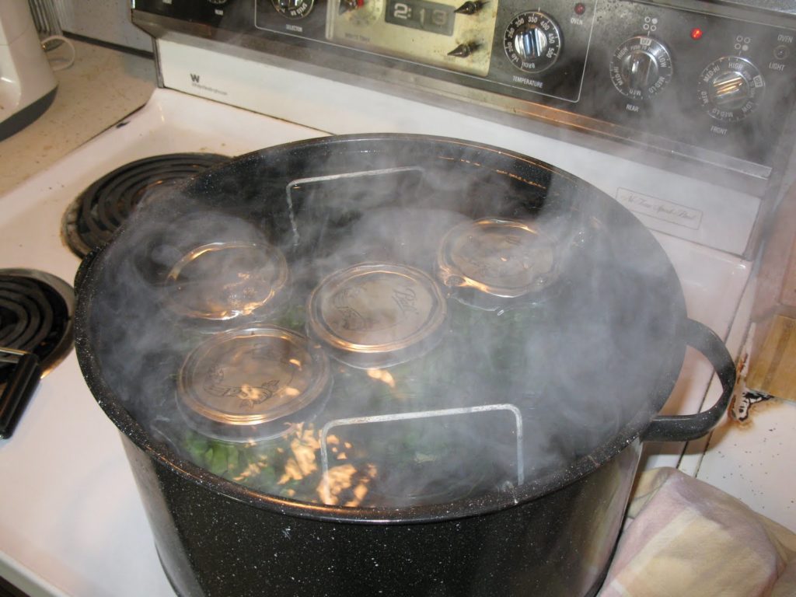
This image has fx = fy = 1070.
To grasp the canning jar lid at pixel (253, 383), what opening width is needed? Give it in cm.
9.0 cm
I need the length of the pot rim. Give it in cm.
27.5 cm
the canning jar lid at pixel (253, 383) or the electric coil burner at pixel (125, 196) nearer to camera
The canning jar lid
